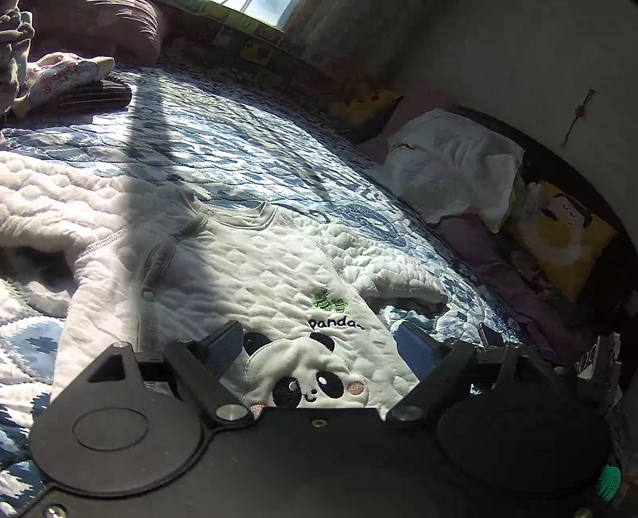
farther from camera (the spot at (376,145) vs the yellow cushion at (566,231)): spot at (376,145)
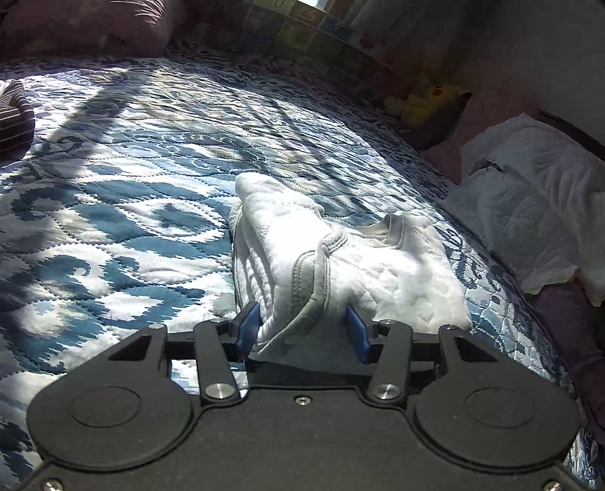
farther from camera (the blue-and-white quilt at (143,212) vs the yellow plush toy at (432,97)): yellow plush toy
